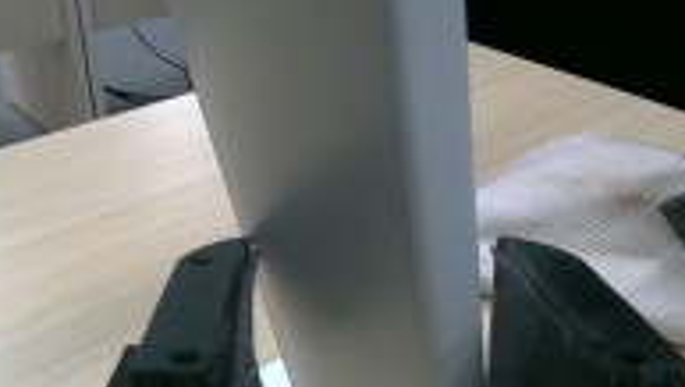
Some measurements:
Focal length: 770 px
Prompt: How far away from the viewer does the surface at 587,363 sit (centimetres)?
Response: 7.4

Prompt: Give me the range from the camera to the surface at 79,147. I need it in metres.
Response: 0.489

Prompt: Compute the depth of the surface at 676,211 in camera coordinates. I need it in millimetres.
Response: 329

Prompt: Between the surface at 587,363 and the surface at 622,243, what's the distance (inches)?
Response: 11.4

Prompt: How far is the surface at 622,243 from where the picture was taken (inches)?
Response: 13.6

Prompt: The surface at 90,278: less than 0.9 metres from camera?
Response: Yes.

